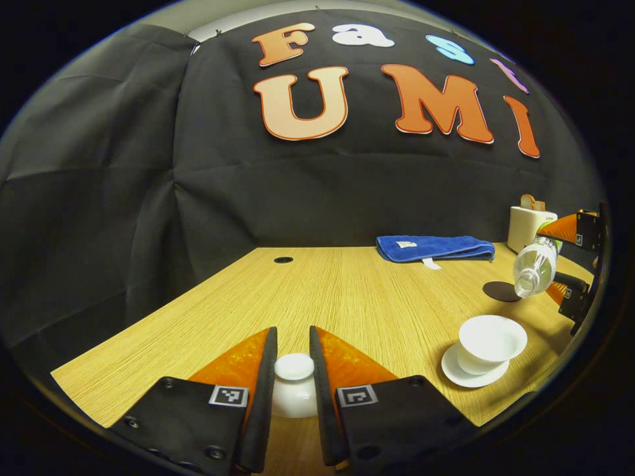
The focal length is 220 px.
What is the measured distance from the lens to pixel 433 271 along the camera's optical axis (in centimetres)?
44.6

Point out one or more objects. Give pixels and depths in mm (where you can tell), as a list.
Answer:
- folded blue cloth (434, 248): 517 mm
- clear plastic water bottle (533, 266)
- small white ceramic teacup lid (294, 383): 84 mm
- dark round coaster (501, 291)

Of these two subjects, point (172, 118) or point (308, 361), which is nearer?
point (308, 361)

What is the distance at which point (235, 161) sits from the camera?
23.32 inches

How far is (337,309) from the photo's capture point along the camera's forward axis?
32.4cm

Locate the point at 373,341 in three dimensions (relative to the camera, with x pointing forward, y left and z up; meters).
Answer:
(0.237, -0.076, -0.149)

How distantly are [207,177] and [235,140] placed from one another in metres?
0.17

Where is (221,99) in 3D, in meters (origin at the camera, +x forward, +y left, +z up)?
(0.513, 0.302, 0.538)

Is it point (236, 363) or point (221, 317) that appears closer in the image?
point (236, 363)

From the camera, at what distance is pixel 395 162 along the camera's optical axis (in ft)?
1.84

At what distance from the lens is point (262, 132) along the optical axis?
1.853 feet

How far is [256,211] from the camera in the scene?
0.65 m

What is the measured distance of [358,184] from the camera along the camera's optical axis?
1.977 feet

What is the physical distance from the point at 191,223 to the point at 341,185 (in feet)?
1.66

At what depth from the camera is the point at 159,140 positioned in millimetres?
452

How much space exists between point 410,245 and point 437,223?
0.16m

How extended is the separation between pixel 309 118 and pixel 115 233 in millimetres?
656
